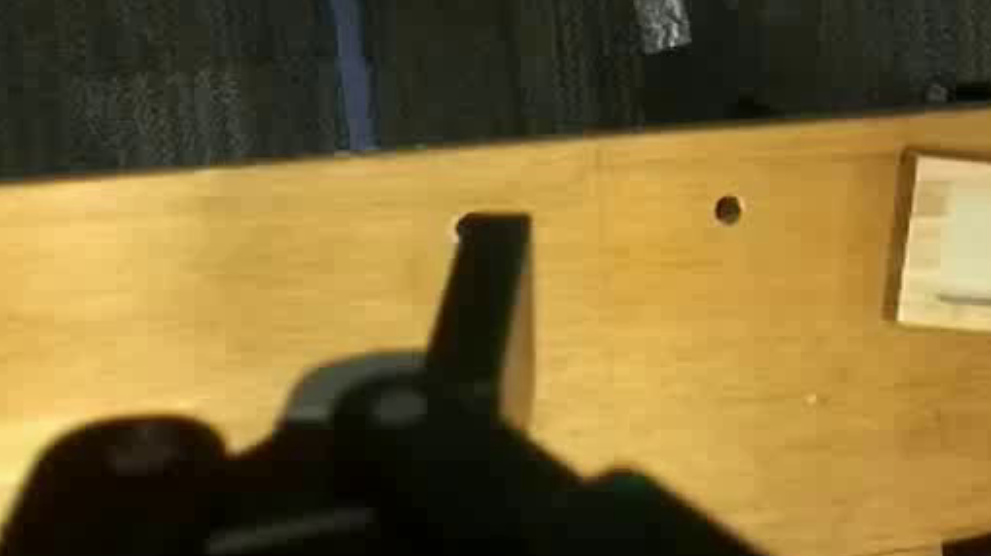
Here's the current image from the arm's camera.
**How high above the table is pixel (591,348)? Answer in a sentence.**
Measured up from the table, pixel (591,348) is at 0mm.

